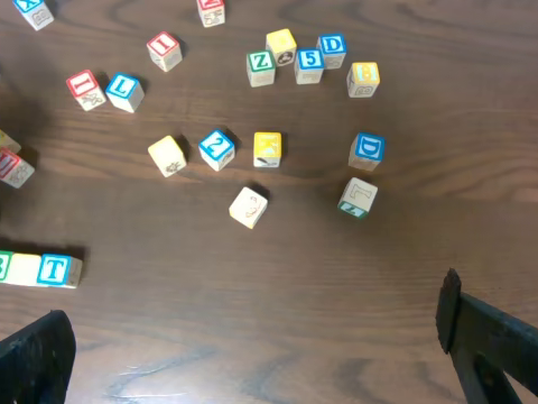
Counting only the direction the gripper points, the pale block @ (x=166, y=153) is ahead of the jaw tips by 317 mm.
The lateral correction needed for the pale block @ (x=166, y=153) is to the left.
